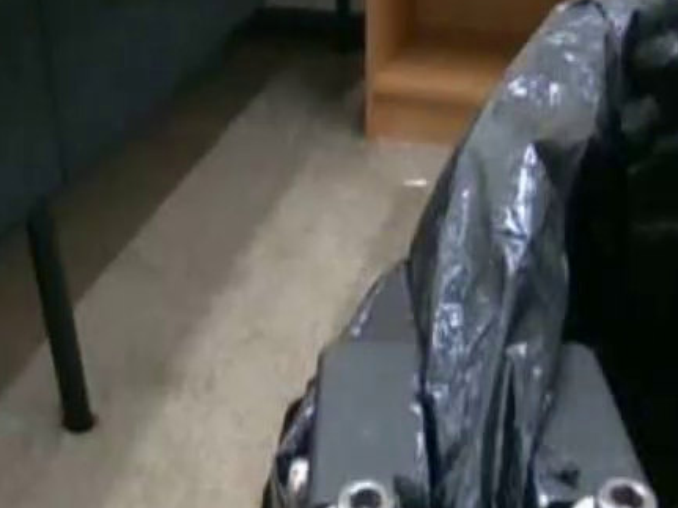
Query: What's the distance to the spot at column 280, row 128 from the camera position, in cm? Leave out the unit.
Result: 126.0
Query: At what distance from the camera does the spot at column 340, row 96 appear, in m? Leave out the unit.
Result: 1.364
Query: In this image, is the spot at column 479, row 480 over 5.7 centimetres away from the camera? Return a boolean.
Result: True
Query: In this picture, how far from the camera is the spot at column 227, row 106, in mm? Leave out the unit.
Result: 1332
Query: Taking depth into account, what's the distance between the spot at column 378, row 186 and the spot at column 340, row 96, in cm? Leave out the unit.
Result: 30.1
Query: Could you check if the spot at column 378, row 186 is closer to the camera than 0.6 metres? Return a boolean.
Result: False
